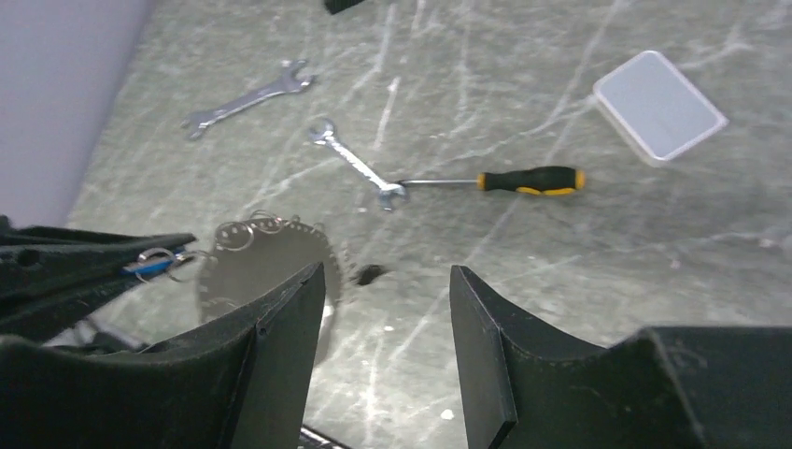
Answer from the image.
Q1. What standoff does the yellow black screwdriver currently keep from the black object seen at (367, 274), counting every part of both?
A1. 9.5 cm

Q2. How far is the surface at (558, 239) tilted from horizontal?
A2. 0°

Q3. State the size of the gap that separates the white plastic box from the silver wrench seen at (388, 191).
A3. 22.0 cm

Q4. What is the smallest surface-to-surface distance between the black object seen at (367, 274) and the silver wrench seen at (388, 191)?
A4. 6.7 cm

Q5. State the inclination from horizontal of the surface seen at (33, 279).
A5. 86°

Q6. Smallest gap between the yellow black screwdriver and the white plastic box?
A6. 5.2 cm

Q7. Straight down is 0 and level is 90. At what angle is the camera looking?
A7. 23°

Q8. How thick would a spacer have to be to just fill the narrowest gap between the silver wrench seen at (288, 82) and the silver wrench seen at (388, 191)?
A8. 6.3 cm

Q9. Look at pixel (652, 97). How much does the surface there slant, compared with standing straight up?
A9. 89°

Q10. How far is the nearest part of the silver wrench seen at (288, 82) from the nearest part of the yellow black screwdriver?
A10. 22.5 cm

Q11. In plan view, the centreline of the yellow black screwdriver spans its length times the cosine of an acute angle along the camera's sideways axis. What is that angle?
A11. 7°

